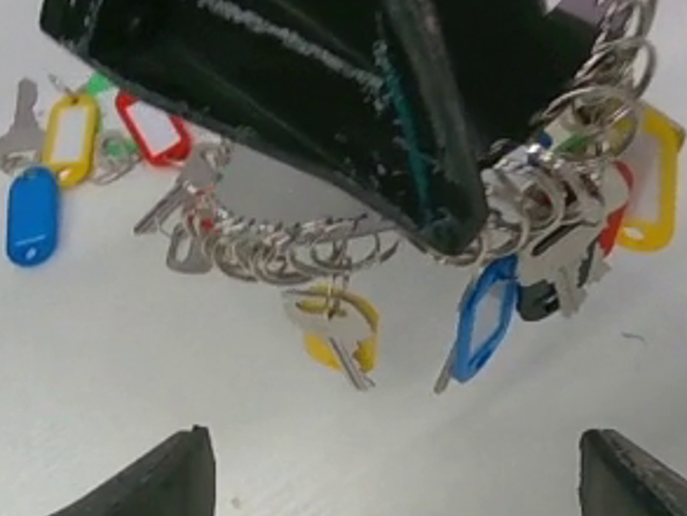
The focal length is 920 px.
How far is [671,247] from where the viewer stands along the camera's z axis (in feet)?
1.17

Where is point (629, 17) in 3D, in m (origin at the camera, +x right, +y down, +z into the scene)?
(0.057, -0.047, 0.182)

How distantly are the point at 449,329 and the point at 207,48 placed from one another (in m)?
0.20

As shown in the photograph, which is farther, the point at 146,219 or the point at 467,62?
the point at 146,219

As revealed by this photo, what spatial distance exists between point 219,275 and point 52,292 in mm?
69

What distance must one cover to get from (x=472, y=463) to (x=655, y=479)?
20.9 cm

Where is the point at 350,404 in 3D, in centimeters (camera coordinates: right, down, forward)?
(0.3, 5.5, 33.7)

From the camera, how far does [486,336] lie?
0.20 m

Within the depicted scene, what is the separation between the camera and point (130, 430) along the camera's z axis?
34.3 cm

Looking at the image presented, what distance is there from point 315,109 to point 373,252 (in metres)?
0.04

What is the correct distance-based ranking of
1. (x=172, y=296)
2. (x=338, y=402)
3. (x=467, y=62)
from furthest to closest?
(x=172, y=296) → (x=338, y=402) → (x=467, y=62)

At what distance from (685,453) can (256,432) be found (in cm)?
15.5

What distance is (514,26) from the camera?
19.4 cm

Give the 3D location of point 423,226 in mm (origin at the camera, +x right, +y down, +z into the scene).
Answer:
(15, -6, 174)

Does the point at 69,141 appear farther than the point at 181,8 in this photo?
Yes

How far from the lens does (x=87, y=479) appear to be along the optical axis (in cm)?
33.5

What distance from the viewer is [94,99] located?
428mm

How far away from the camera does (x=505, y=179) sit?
174 mm

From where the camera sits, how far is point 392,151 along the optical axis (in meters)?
0.17

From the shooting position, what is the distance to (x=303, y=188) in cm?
23.7

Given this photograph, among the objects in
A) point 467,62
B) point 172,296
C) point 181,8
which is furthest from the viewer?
point 172,296

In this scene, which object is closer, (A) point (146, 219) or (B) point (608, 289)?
(B) point (608, 289)

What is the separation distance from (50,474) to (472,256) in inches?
8.66
